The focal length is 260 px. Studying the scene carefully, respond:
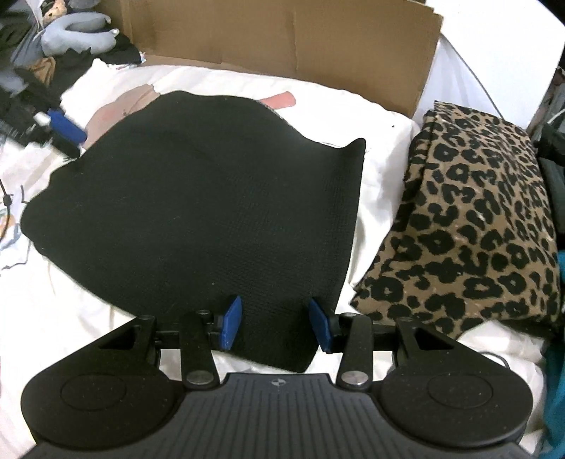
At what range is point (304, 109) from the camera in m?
0.358

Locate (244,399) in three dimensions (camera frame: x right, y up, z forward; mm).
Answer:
(-8, -35, 50)

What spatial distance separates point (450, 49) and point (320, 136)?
0.893ft

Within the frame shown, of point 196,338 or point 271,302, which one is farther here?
point 271,302

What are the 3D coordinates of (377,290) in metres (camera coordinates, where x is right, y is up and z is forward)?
(0.076, -0.038, 0.194)

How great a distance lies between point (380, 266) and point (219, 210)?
0.144m

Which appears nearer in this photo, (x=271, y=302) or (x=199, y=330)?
(x=199, y=330)

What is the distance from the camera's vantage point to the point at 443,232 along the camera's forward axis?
187 millimetres

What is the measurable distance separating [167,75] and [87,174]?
0.331m

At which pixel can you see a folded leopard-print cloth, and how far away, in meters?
(469, 212), 0.178 meters

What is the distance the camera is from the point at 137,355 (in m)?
0.060

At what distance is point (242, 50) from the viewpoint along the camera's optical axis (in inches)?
18.00

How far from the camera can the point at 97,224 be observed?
8.16 inches

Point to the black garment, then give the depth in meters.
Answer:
(197, 218), 0.210 meters

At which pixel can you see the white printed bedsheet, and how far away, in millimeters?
[381,148], 309 millimeters

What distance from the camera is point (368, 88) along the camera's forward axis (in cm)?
38.2

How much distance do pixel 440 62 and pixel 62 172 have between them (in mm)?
575

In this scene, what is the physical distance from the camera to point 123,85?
42.2 cm

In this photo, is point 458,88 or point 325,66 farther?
point 325,66

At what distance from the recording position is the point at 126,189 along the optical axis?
0.742ft
